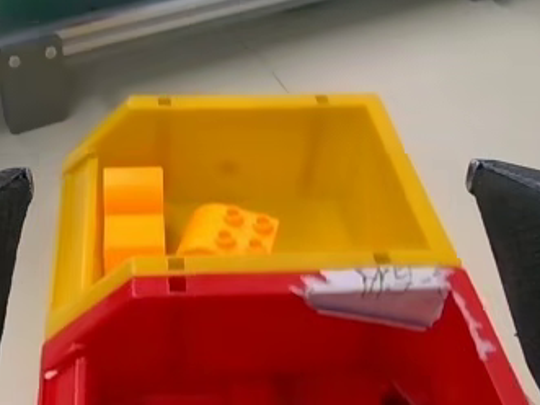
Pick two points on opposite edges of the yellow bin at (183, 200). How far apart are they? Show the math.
Actual span ≈ 17.8 cm
Edge pixels: (60, 222), (410, 161)
Span in the image = √((410 − 60)² + (222 − 161)²) = 355 px
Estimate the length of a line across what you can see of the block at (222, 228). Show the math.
Actual span ≈ 4.8 cm
Edge pixels: (184, 229), (277, 227)
Span in the image = √((277 − 184)² + (229 − 227)²) = 93 px
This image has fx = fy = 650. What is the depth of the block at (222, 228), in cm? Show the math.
Distance = focal length × actual span ÷ span in the image = 650 × 4.8 ÷ 93 = 33.5 cm
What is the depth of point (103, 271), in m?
0.308
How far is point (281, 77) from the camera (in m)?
0.510
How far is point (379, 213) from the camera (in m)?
0.328
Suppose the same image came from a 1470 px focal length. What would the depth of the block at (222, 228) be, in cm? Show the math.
Distance = focal length × actual span ÷ span in the image = 1470 × 4.8 ÷ 93 = 75.9 cm
